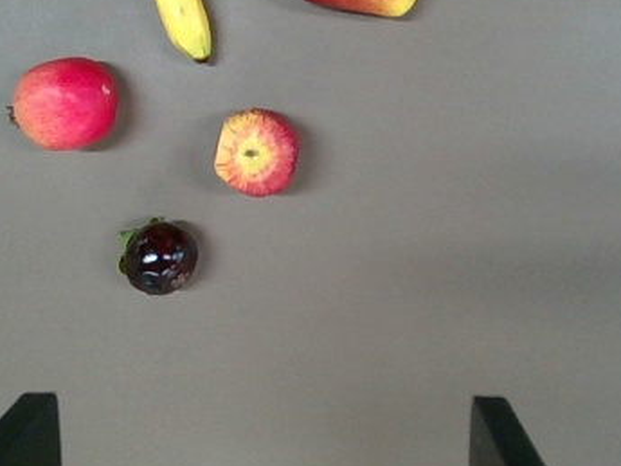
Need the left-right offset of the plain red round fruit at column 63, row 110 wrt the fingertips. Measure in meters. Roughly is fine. 0.18 meters to the left
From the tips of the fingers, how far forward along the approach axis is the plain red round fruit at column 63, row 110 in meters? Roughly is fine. About 0.38 meters
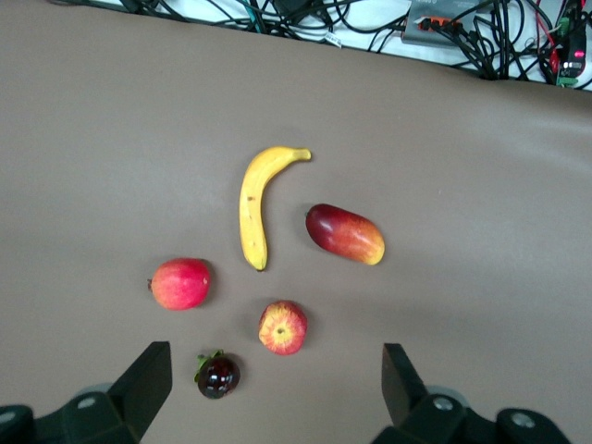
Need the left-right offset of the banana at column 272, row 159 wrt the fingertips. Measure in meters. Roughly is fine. 0.03 meters to the left
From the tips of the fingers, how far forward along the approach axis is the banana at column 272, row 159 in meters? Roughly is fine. About 0.37 meters
